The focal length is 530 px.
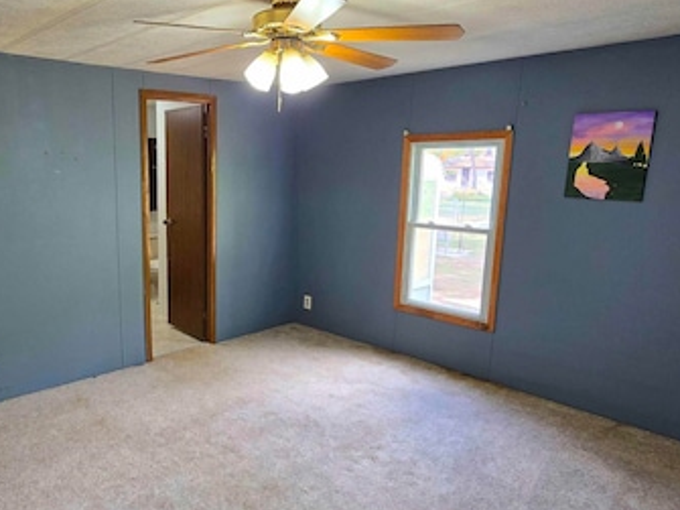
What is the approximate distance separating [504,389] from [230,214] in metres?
2.51

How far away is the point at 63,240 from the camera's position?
3.39 m

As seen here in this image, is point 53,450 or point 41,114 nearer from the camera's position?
point 53,450

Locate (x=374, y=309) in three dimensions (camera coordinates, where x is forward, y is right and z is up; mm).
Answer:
(4745, 238, -477)

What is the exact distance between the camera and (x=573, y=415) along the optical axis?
3770 millimetres

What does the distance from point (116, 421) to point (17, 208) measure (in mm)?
1525

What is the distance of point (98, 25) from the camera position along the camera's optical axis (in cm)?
243

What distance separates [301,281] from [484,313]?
1751 mm

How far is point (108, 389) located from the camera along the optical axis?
11.5 ft

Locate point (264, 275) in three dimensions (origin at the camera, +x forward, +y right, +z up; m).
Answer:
(4.97, -0.75, -0.19)

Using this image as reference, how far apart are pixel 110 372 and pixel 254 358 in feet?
3.85

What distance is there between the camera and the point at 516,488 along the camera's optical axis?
286 cm

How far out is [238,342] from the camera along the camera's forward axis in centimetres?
471

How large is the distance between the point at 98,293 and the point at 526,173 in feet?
10.2

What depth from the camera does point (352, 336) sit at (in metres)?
4.93

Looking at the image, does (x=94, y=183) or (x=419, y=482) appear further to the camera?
(x=94, y=183)

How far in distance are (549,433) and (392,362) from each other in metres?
1.29

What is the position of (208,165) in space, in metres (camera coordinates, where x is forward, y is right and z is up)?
(4.35, -1.14, 0.75)

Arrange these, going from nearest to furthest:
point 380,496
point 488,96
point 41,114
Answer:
point 380,496
point 41,114
point 488,96

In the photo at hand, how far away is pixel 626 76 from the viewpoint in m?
3.53

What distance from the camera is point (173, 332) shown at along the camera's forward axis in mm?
4882

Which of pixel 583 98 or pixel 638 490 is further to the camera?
pixel 583 98

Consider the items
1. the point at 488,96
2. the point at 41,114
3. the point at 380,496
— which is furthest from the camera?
the point at 488,96
